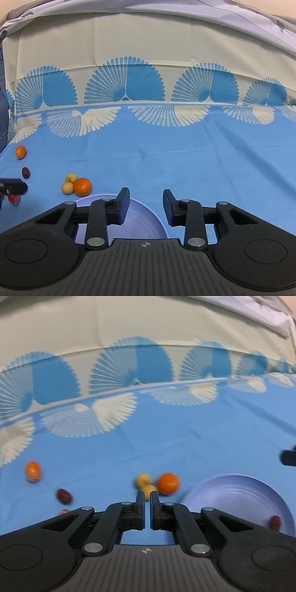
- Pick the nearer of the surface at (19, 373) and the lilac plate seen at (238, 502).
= lilac plate seen at (238, 502)
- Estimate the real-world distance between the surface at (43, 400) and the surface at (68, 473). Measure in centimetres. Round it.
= 25
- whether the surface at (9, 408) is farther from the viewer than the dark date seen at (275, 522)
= Yes.
